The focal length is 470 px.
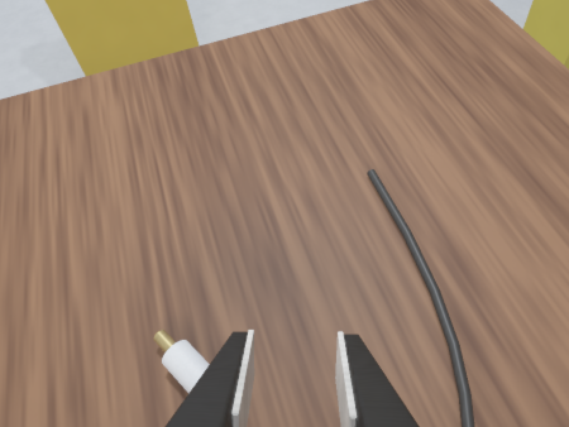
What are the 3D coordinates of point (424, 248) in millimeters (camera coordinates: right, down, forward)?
(61, 15, 201)

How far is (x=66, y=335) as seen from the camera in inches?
7.60

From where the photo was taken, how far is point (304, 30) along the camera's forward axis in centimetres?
30.5

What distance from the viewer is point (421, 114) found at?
249mm

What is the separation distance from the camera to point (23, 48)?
1963 mm

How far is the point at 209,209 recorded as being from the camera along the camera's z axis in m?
0.225

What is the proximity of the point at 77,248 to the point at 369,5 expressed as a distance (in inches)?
9.43

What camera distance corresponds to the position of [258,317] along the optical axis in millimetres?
189

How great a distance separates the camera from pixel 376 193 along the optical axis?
8.68 inches

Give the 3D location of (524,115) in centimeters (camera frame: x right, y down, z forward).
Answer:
(12.5, -5.1, 24.1)

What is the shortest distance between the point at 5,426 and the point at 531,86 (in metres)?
0.292

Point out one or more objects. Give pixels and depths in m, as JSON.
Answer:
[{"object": "plug", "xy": [181, 359], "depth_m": 0.170}]

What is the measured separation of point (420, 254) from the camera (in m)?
0.194

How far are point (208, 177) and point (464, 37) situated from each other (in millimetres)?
180
